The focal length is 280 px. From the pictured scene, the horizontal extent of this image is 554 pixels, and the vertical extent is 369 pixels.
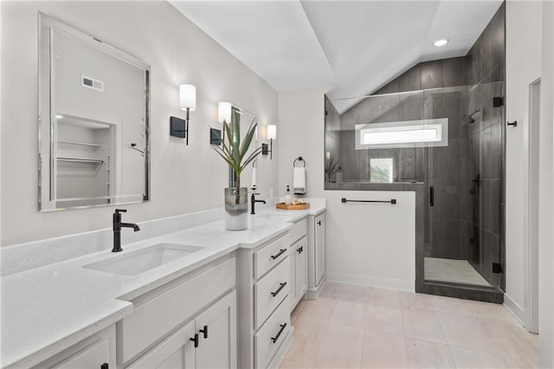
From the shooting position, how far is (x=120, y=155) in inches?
57.8

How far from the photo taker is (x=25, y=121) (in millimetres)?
1077

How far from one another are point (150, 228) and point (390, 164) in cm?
266

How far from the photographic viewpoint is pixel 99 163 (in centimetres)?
136

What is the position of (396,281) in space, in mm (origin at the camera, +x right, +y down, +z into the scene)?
(1308, 1060, 3057)

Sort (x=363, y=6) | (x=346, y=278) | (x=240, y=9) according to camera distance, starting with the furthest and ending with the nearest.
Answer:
(x=346, y=278) > (x=363, y=6) > (x=240, y=9)

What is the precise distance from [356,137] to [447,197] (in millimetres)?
1211

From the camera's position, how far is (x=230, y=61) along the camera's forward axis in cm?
248

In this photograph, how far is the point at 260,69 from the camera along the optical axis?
2863 mm

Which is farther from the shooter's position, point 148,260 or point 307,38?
point 307,38

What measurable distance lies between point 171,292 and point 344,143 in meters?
2.88

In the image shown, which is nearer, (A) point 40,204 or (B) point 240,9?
(A) point 40,204

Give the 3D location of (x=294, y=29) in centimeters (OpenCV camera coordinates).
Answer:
(13, -117, 209)

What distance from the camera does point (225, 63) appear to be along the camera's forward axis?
2.41m

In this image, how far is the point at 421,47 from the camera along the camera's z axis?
354 centimetres

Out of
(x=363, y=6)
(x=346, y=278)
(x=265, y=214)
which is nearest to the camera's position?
(x=363, y=6)

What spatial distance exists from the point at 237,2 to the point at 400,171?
2.41 m

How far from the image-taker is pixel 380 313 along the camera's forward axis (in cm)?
249

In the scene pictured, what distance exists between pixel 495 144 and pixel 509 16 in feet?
3.79

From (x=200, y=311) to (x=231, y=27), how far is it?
1.91 m

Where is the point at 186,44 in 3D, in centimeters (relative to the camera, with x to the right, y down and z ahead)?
(-63, -98, 194)

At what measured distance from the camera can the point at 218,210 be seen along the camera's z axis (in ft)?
7.42

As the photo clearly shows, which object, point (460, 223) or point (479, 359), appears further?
point (460, 223)
